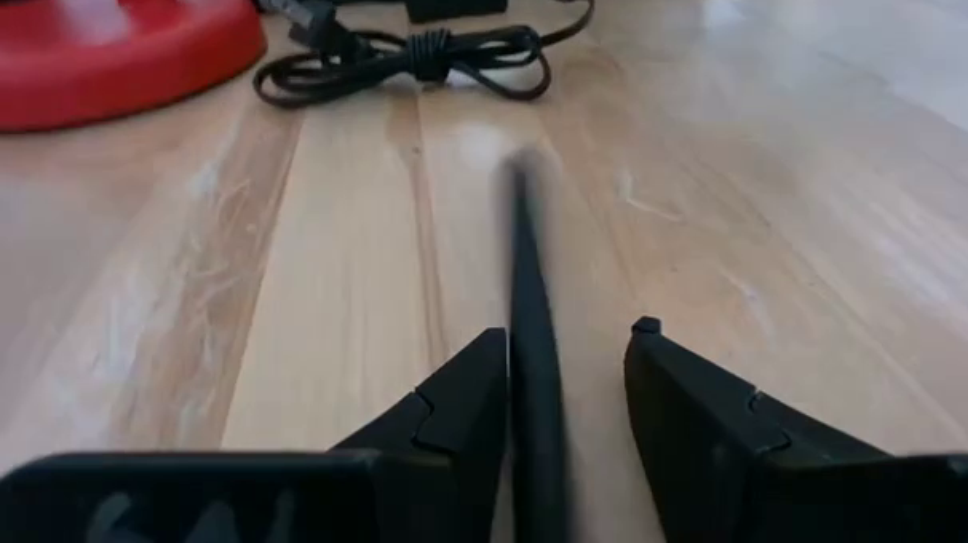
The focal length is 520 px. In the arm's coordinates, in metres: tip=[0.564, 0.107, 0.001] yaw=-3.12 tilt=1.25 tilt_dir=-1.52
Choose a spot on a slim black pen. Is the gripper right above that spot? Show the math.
Slim black pen: pixel (524, 302)
Spot straight below the gripper: (563, 357)
Error right in the image ≈ -0.008 m
Error up in the image ≈ 0.016 m
Image right, in the arm's axes = (cos(yaw), sin(yaw)) = (cos(-3.12), sin(-3.12)) = (-1.000, -0.022)
Image up, in the arm's axes = (-sin(yaw), cos(yaw)) = (0.022, -1.000)
Move = error right × image right + error up × image up = -0.008 × (-1.000, -0.022) + 0.016 × (0.022, -1.000) = (0.008, -0.016) m
Target = tip + move = (0.564, 0.107) + (0.008, -0.016) = (0.572, 0.091) m
Length of the move = √(0.008² + (-0.016)²) = 0.018 m
Lined up (within 0.02 m)? 0.018 < 0.02, so yes
